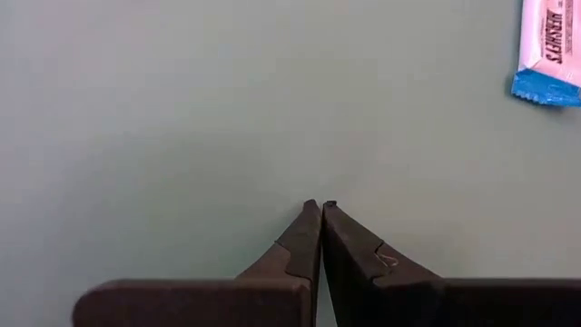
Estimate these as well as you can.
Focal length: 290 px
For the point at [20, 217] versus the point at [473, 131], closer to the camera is the point at [20, 217].
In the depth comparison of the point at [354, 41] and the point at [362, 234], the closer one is the point at [362, 234].
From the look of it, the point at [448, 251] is 0.098 meters from the camera.
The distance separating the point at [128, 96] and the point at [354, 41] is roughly 0.079 meters.
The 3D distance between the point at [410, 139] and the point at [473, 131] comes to 0.025 meters.
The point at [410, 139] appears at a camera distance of 0.103 meters.
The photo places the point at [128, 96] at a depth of 0.093 meters.
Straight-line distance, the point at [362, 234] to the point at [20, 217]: 0.098 meters.
